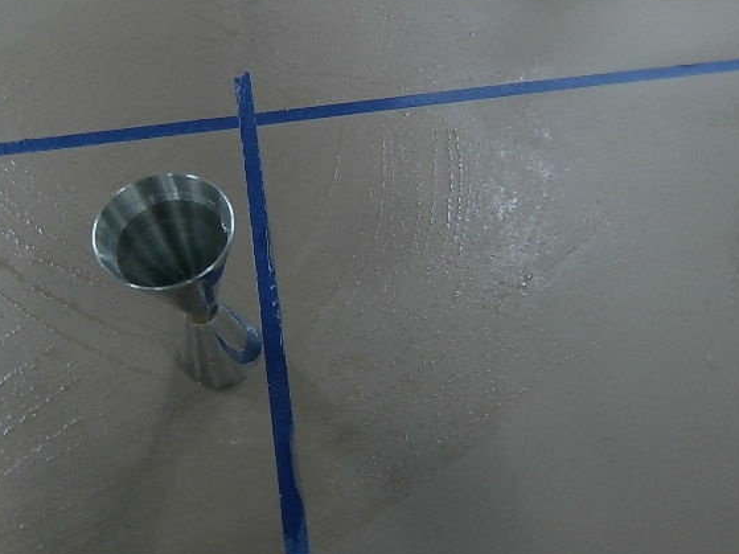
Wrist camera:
What's the camera's distance to the spot at pixel x=674, y=23?

approx. 0.44 metres

Is the camera closer to the spot at pixel x=164, y=187 than to the spot at pixel x=95, y=536?

yep

Depth comparison between the spot at pixel x=645, y=169 and the spot at pixel x=425, y=549: which is farther?

the spot at pixel x=645, y=169

Based on this photo, what's the distance between the spot at pixel x=271, y=500 and the spot at pixel x=164, y=187?

approx. 0.15 metres

The spot at pixel x=468, y=479 is how far from the camera?

approx. 0.29 metres

dist the spot at pixel x=674, y=23 to the spot at pixel x=468, y=479?

approx. 0.37 metres

